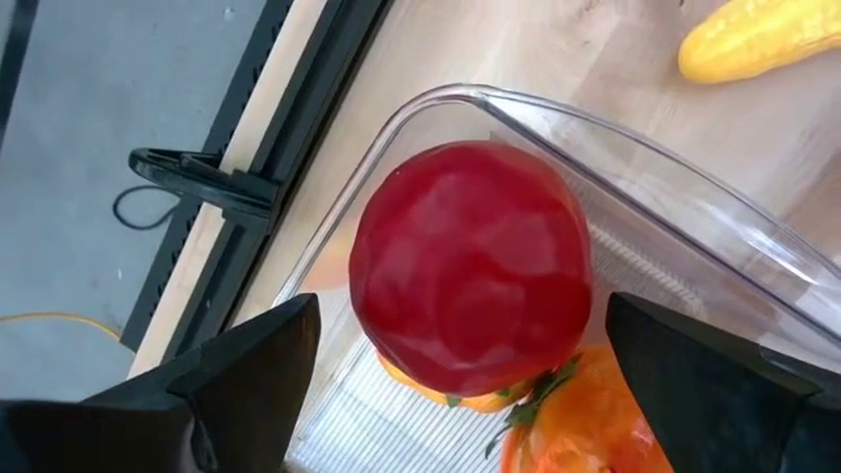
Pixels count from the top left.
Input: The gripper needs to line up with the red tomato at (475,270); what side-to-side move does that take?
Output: right 0.1 centimeters
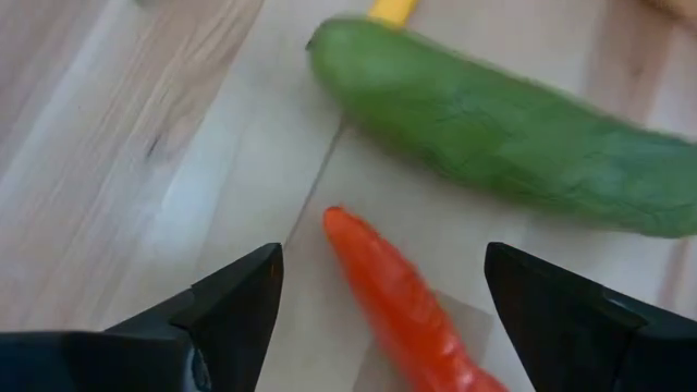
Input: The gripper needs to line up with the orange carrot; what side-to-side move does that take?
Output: right 0.5 centimeters
